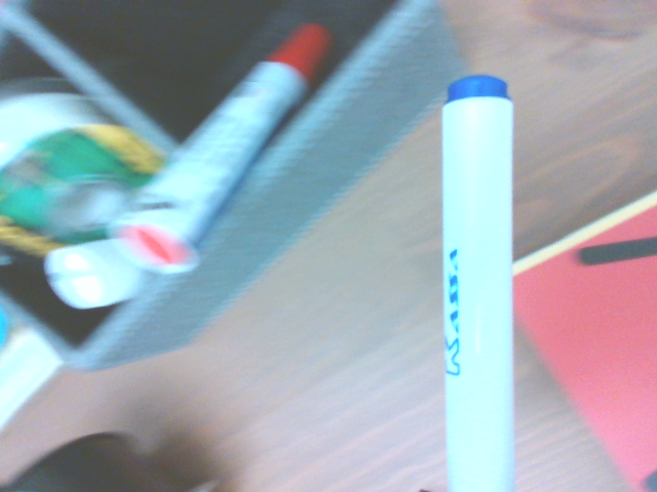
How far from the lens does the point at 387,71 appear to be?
0.179 m

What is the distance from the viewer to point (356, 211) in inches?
9.45

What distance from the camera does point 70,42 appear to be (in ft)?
0.624

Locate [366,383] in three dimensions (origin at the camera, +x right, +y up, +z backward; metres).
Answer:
(0.014, -0.056, -0.245)

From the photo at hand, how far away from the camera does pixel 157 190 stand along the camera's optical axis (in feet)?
0.543

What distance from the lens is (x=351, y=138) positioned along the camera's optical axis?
202 mm

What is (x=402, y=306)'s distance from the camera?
0.238 m

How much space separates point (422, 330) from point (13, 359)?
0.599ft

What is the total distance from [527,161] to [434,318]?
0.217ft

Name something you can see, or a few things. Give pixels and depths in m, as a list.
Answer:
- red-capped marker [222,170]: 0.172 m

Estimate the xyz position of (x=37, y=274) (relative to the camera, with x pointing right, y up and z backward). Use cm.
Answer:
(-9.9, -1.1, -21.3)

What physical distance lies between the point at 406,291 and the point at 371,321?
0.060ft

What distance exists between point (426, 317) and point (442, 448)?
0.051 m

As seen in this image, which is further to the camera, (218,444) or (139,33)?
(218,444)

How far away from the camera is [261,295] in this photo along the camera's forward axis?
9.98 inches

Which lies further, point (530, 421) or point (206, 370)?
point (206, 370)

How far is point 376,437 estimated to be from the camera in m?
0.246

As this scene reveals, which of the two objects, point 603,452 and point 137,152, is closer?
point 137,152
